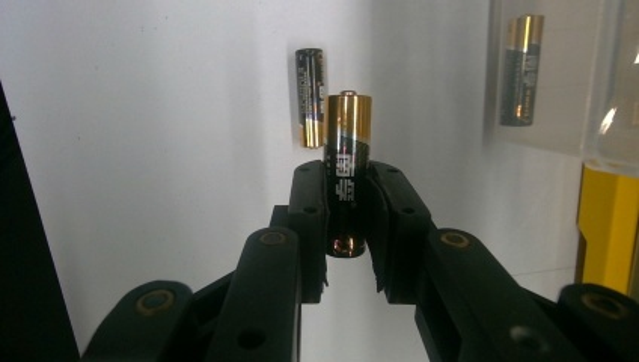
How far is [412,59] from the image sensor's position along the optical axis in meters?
0.18

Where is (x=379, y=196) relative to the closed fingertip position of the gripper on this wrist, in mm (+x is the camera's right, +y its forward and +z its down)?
(7, -27, -2)

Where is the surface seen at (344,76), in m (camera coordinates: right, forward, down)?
(0.014, 0.177, -0.057)

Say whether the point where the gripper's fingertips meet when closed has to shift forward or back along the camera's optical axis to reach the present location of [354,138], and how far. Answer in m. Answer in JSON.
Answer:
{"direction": "back", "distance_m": 0.028}

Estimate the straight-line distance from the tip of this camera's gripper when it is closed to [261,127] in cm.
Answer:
8.5

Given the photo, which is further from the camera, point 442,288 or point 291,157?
point 291,157

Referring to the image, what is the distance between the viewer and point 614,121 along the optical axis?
0.18 meters

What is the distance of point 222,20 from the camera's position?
0.17 m

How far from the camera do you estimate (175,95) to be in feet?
0.56

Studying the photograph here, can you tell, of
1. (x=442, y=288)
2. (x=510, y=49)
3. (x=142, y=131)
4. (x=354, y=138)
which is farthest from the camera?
(x=142, y=131)

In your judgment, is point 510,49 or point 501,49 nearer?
point 510,49

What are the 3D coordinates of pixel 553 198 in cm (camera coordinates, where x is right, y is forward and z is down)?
(14.9, 20.6, 1.1)

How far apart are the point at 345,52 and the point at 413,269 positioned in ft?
0.43

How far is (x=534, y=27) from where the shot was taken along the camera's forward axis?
5.61 inches

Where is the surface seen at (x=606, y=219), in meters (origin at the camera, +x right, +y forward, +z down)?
(0.168, 0.190, 0.023)

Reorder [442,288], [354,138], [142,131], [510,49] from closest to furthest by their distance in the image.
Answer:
[442,288] → [354,138] → [510,49] → [142,131]

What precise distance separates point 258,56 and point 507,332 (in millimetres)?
162

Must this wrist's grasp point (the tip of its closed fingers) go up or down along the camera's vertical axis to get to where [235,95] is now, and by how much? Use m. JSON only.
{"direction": "up", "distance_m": 0.052}

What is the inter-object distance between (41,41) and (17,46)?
0.01 metres

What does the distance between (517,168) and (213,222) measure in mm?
185

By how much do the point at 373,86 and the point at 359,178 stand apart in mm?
104

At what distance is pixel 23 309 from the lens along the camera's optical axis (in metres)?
0.19

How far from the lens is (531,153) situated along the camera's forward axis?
198mm

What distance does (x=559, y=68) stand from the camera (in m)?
0.19

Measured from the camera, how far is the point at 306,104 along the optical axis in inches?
6.51

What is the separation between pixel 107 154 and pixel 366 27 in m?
0.15

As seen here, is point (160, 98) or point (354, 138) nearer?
point (354, 138)
